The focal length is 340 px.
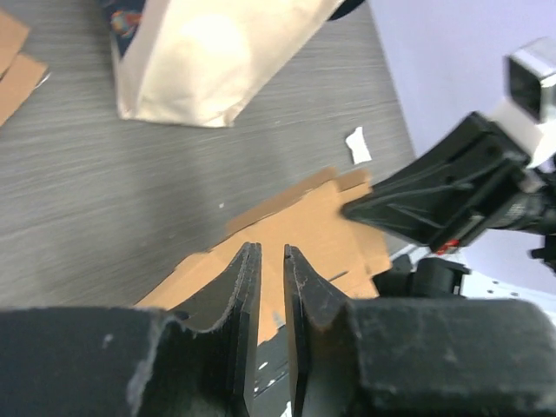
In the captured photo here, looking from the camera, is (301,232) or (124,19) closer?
(301,232)

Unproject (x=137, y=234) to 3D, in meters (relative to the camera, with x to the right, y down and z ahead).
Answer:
(-0.162, 0.028, 0.389)

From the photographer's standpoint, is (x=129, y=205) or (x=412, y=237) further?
(x=129, y=205)

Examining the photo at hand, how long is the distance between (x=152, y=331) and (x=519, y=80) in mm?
279

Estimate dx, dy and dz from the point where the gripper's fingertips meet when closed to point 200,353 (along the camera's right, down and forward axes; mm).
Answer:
(-8, 2, -102)

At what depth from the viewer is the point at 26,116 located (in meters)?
0.342

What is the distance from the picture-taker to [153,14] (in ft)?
0.961

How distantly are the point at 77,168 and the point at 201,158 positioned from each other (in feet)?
0.477

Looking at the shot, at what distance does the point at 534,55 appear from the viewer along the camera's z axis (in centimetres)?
21.4

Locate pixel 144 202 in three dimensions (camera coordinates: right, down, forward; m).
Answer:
(-0.158, -0.009, 0.399)

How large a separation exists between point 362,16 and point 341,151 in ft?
1.105

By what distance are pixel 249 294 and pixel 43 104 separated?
37.2 cm

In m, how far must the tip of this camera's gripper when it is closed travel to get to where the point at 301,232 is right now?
0.118

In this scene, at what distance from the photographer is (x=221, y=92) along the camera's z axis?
0.403 m

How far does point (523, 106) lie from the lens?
0.237m

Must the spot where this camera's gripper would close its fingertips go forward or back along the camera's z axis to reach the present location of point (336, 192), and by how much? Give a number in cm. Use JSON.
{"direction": "forward", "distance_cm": 9.9}

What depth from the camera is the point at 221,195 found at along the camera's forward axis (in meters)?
0.462

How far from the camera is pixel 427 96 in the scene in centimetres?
74.8

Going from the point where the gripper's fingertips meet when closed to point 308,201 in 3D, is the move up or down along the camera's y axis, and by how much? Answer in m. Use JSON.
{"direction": "up", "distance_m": 0.024}

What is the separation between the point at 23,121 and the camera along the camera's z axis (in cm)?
33.9

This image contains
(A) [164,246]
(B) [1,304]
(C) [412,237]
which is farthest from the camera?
(A) [164,246]

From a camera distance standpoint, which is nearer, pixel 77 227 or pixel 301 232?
pixel 301 232

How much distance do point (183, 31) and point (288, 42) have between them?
10.4 cm

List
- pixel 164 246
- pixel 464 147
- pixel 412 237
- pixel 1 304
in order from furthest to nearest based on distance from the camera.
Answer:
pixel 164 246 > pixel 1 304 > pixel 412 237 > pixel 464 147

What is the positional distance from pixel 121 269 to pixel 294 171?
29.2 cm

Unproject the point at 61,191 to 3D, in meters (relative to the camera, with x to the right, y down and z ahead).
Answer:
(-0.226, -0.019, 0.350)

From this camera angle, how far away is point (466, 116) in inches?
10.03
